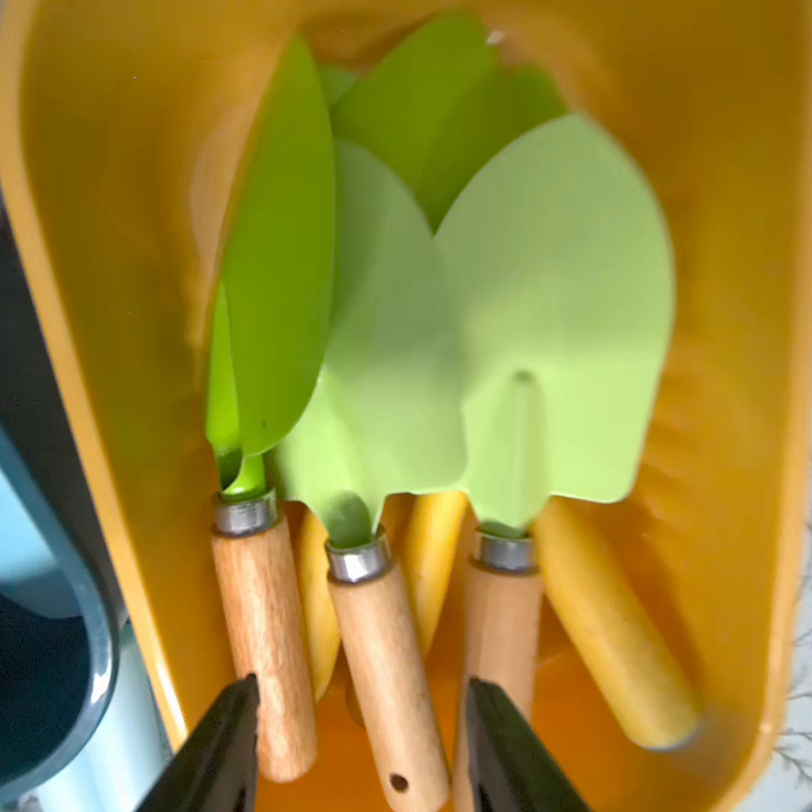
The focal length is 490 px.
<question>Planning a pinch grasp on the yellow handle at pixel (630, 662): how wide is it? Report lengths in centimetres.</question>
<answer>About 2.4 centimeters</answer>
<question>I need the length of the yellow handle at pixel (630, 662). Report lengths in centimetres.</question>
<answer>About 7.8 centimeters</answer>
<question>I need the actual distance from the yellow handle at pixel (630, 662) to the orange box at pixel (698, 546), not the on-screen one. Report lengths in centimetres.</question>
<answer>About 3.8 centimeters</answer>
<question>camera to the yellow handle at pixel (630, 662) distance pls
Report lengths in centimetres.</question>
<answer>About 14.8 centimeters</answer>
